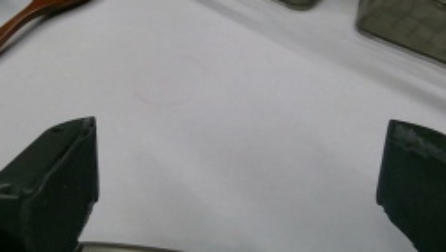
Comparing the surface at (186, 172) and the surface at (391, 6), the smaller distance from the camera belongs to the surface at (186, 172).
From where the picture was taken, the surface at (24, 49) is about 0.235 m away.
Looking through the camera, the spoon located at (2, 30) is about 0.229 m away.
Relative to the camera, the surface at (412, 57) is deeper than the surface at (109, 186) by 0.037 m.
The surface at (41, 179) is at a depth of 0.066 m.
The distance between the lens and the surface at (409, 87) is 0.188 m.
